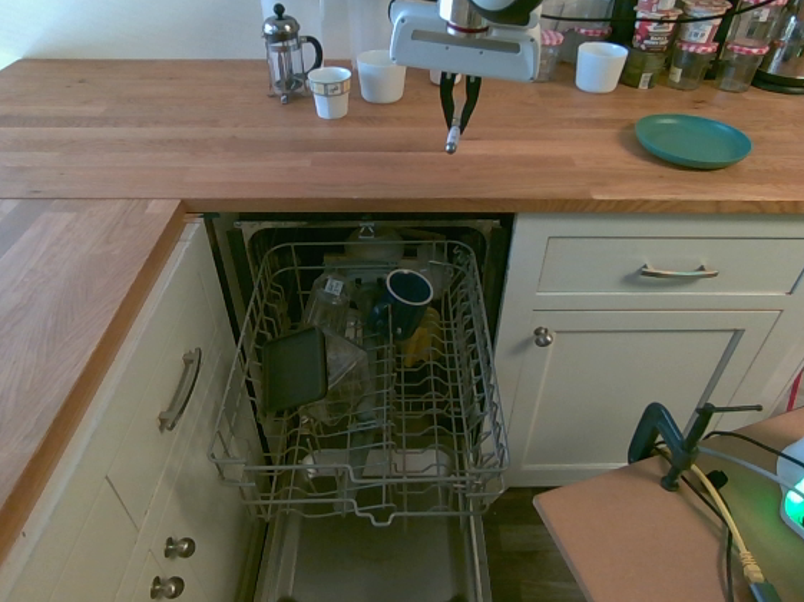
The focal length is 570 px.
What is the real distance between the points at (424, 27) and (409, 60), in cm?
5.1
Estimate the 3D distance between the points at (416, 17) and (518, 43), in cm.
13.3
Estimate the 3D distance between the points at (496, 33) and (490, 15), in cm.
14.2
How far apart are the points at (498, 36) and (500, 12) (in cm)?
16.2
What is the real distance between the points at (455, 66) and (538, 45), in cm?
11.0
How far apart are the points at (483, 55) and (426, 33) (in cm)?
7.9
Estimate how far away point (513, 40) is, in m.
0.715
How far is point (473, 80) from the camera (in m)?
0.771
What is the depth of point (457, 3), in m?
0.672
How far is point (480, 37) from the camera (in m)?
0.722
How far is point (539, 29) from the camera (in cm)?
70.7
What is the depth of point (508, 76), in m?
0.748
